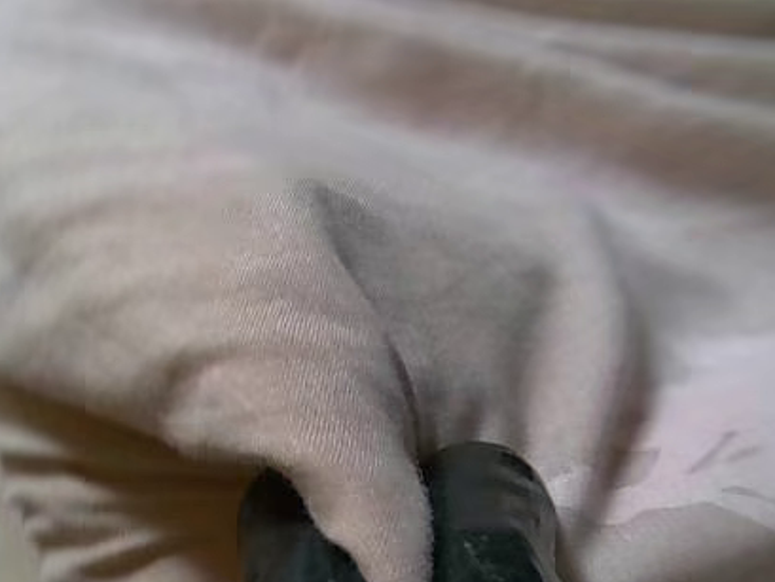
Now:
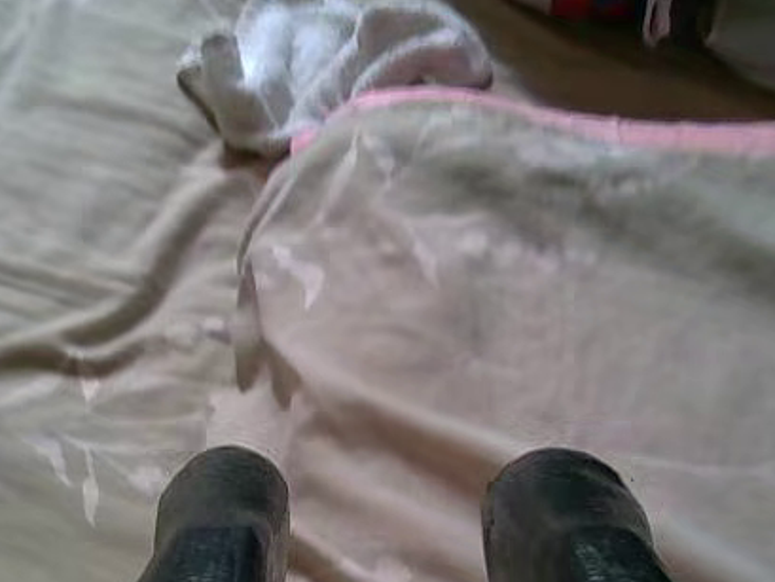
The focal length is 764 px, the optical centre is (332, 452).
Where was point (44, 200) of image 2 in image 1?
out of view
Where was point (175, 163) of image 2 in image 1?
out of view
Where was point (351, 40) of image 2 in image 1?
out of view
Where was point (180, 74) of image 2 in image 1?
out of view
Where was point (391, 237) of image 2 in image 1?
out of view
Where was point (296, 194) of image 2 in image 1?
out of view
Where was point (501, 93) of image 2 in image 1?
out of view
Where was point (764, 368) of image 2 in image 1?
out of view
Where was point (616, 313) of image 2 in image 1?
out of view
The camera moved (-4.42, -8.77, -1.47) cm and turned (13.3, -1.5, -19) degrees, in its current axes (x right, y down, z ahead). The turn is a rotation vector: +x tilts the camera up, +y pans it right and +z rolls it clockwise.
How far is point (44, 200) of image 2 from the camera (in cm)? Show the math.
Match in image 1: out of view, so can't triangulate
Estimated depth ~ 44.1 cm
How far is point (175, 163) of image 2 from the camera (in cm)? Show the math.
Match in image 1: out of view, so can't triangulate
Estimated depth ~ 46.8 cm
